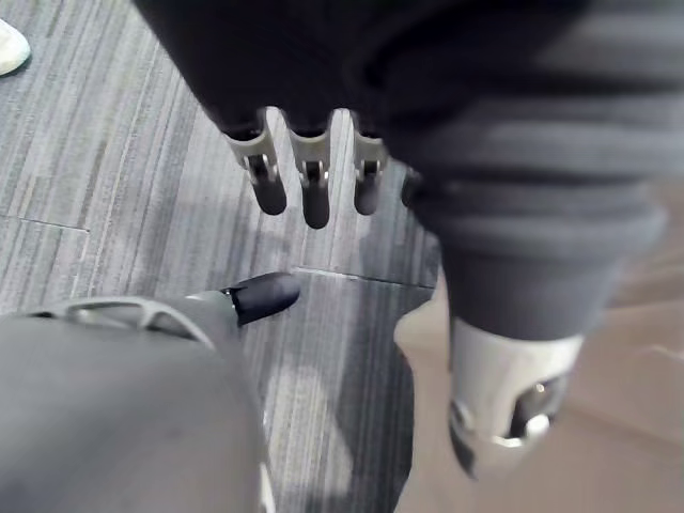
Find the depth of the point at <470, 372>. (in centimeters) Digits only.
=> 8
Tell me how far into the scene the point at <114, 145> sits, measured from the camera. (in centimeters) Digits only.
=> 59
Would you say the point at <300, 278> is behind the point at <316, 223>, depth-wise, from the camera's view?
=> yes
The point at <156, 56> — depth in centimeters? Digits only.
=> 62
How far does the point at <114, 145> sit from the point at <470, 372> in centimeters? Digits only.
=> 73
